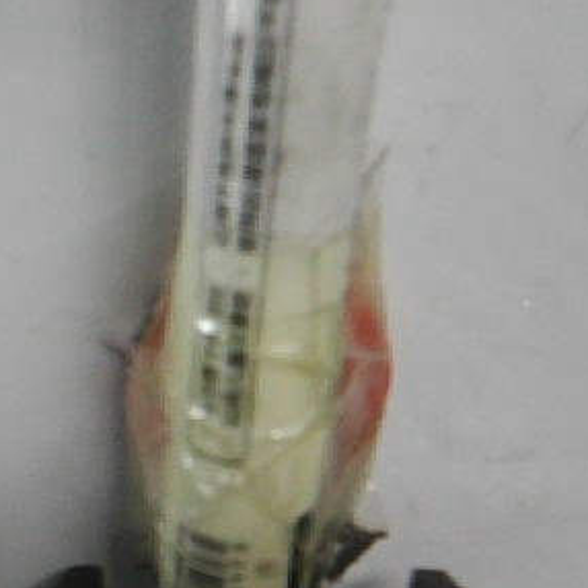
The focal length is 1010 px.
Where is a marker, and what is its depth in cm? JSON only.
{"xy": [262, 362], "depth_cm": 9.0}
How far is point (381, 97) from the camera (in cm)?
11.1
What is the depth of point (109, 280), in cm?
11.2
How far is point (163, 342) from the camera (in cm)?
10.0
